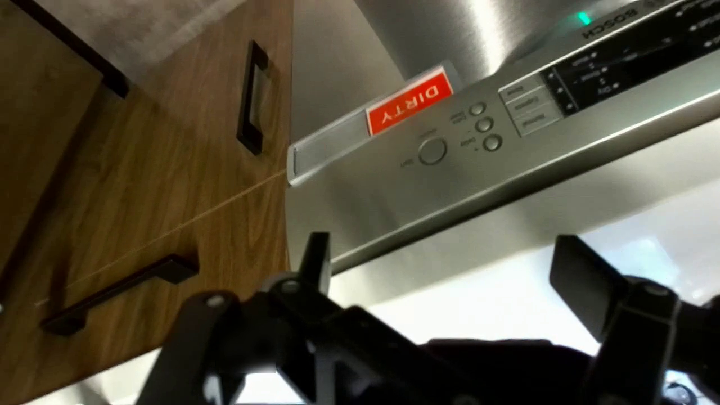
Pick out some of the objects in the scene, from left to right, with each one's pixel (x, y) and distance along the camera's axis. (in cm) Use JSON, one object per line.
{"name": "brown wooden cabinet", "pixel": [47, 89], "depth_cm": 82.8}
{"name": "brown wooden cabinet", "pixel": [151, 163], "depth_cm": 63.8}
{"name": "brown wooden cabinet", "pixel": [241, 243], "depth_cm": 41.7}
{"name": "stainless steel dishwasher", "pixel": [547, 94], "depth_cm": 28.3}

